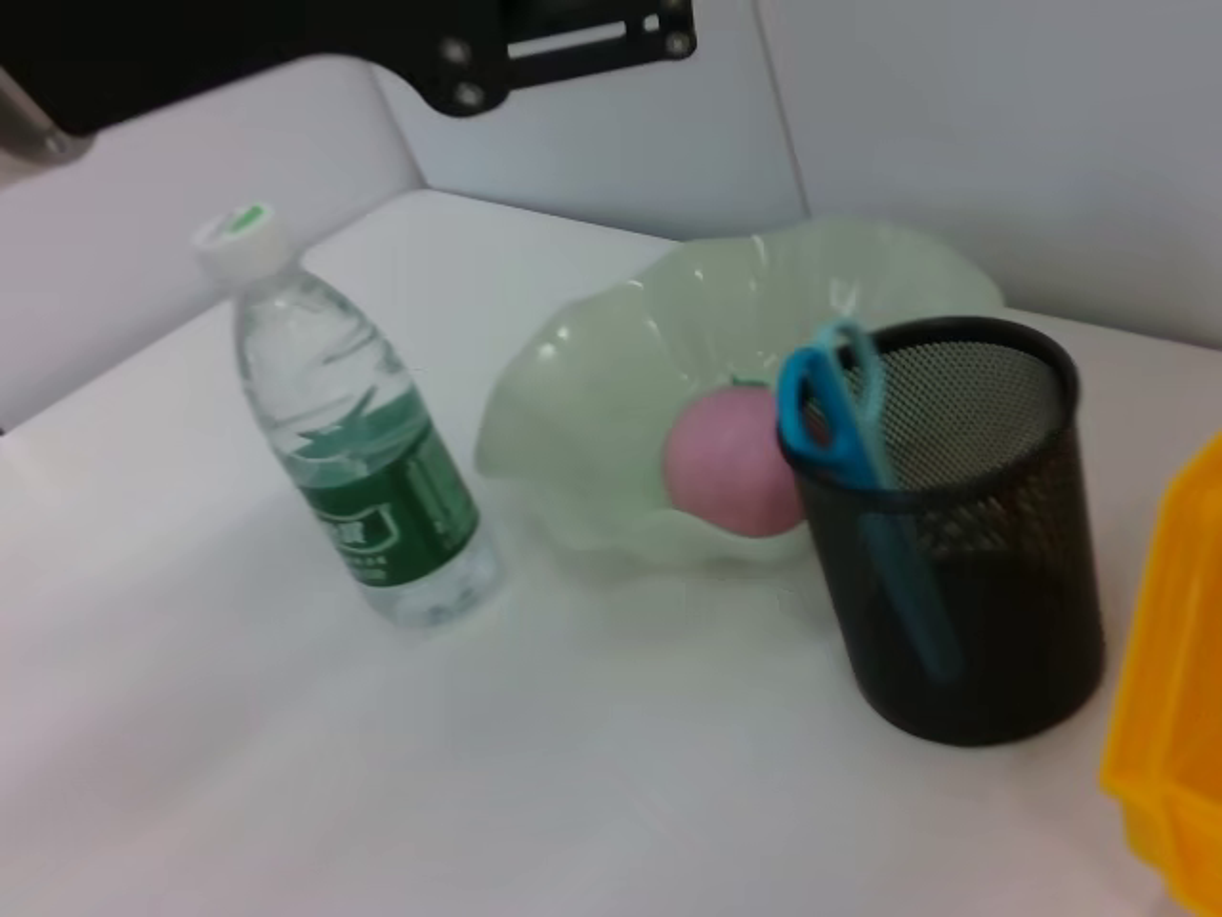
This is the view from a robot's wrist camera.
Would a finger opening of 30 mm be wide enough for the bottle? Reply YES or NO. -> NO.
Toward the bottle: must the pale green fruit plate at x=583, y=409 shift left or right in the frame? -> left
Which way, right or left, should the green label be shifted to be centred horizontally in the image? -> right
